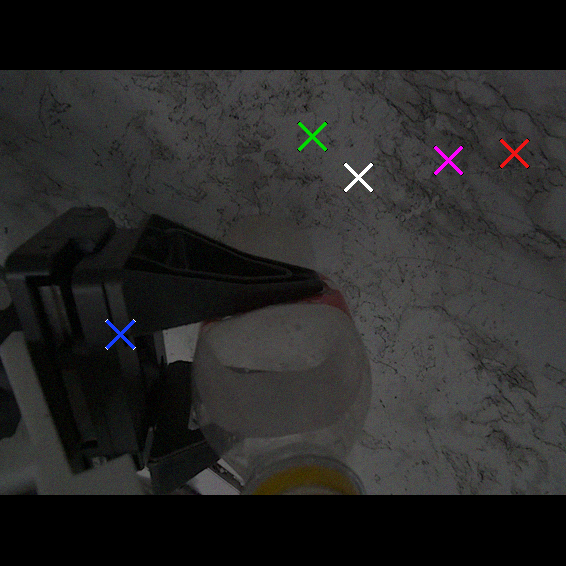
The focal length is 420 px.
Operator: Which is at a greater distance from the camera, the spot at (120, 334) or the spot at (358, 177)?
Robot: spot at (358, 177)
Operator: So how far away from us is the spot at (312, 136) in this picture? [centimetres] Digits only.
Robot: 32.4
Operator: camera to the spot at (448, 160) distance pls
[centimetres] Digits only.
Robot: 33.4
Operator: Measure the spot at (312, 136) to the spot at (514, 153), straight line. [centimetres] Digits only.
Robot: 16.8
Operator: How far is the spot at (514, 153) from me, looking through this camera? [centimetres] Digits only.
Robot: 33.8
